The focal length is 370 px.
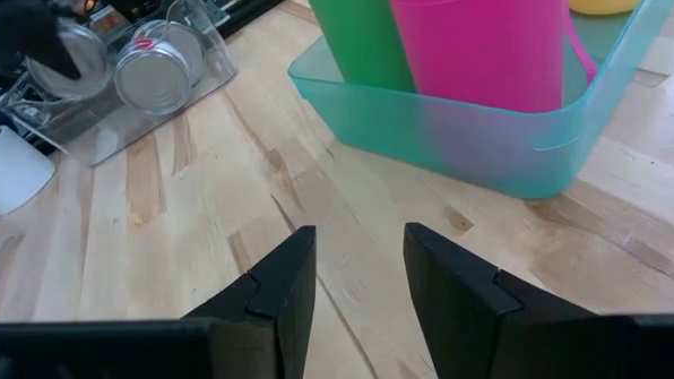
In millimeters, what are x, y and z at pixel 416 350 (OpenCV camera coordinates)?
(37, 74, 172)

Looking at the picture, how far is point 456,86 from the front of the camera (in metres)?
0.176

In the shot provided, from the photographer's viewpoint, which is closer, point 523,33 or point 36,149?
point 523,33

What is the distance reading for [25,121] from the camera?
1.356 feet

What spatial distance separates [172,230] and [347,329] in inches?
7.38

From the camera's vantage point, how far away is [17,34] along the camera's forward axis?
330 mm

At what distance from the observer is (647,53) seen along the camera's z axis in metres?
0.229

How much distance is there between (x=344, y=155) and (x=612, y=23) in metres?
0.210

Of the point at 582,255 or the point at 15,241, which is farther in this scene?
the point at 15,241

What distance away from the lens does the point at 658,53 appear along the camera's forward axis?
226mm

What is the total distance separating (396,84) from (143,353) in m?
0.228

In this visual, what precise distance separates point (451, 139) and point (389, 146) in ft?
0.184

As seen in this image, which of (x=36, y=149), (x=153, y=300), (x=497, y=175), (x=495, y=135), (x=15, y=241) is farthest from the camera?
(x=36, y=149)

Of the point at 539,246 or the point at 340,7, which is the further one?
the point at 340,7

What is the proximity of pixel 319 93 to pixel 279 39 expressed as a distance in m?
0.291

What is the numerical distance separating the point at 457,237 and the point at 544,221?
0.141ft

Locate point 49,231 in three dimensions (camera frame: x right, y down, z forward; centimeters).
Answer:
(-31.6, 4.6, 39.4)

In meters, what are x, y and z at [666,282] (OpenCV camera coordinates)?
(0.133, 0.037, 0.150)

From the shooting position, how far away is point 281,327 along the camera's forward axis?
6.2 centimetres

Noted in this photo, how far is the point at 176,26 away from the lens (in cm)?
42.1

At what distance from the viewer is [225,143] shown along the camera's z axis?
0.365m

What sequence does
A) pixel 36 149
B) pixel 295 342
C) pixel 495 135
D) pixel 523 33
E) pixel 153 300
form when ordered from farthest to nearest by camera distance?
pixel 36 149
pixel 153 300
pixel 495 135
pixel 523 33
pixel 295 342

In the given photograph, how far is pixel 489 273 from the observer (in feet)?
0.244
